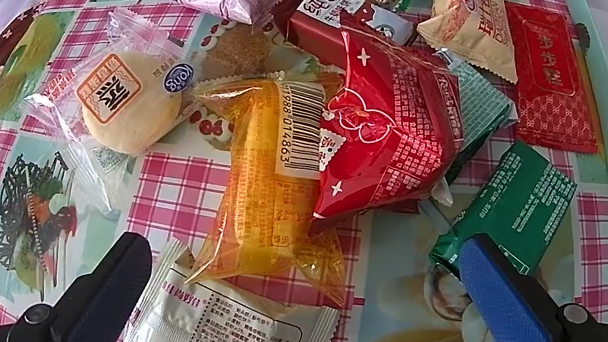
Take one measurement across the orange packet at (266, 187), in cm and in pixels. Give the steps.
Physical span ~ 7.9 cm
Edge pixels: (266, 79), (266, 275)
Span in the image = 275 - 79 = 196 px
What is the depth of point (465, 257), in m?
0.10
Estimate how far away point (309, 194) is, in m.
0.14
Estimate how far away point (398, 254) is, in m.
0.16
